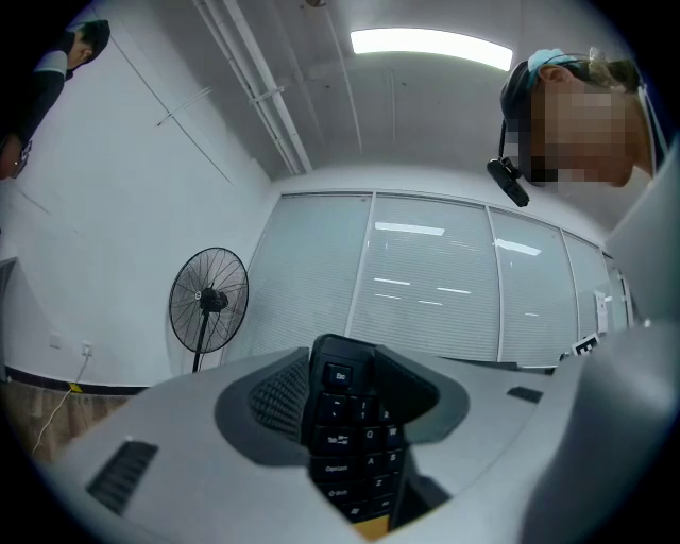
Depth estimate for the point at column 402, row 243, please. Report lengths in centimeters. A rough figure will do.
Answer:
Roughly 122 cm from the viewpoint.
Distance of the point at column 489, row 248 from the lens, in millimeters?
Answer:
About 1039 mm from the camera.
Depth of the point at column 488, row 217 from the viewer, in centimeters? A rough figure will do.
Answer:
The point at column 488, row 217 sits about 112 cm away.
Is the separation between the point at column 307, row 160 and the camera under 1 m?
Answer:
No
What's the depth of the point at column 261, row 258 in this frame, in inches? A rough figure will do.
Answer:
Somewhere near 58 in.
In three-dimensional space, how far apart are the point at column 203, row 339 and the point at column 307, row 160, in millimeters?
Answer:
Roughly 2059 mm in a straight line.
